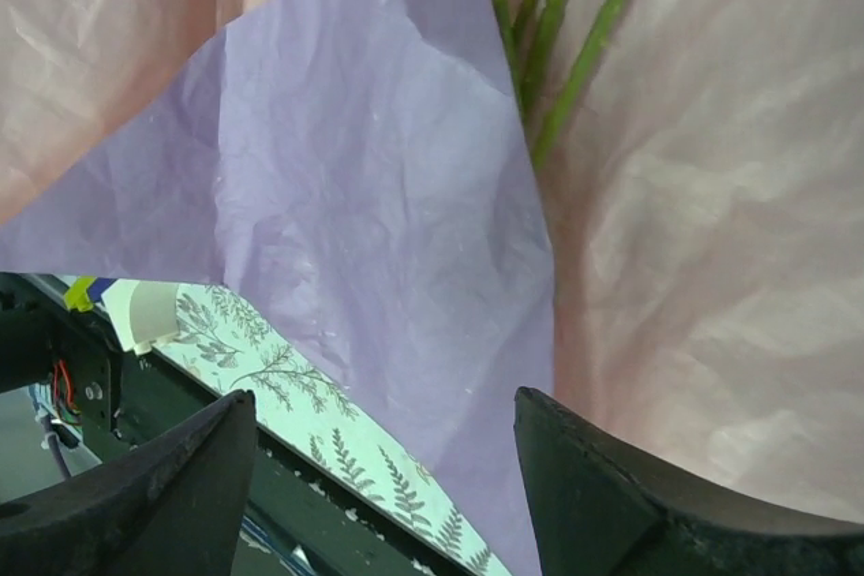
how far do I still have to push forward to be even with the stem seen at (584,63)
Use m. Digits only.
0.105
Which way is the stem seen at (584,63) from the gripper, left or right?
right
